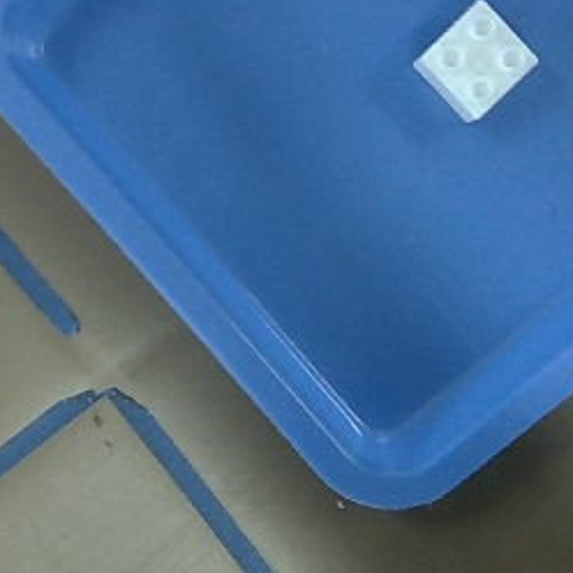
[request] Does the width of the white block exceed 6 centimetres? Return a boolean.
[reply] false
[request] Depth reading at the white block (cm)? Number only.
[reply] 40.6
